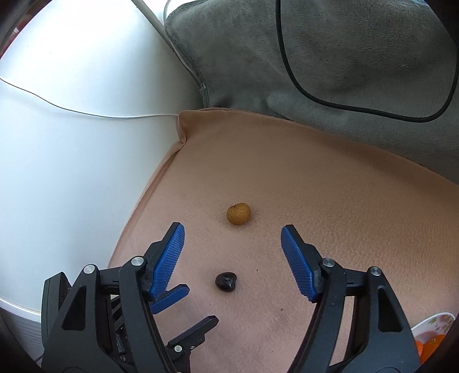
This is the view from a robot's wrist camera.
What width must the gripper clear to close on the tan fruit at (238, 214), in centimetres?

2.8 cm

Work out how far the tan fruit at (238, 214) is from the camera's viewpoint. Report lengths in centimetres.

19.4 cm

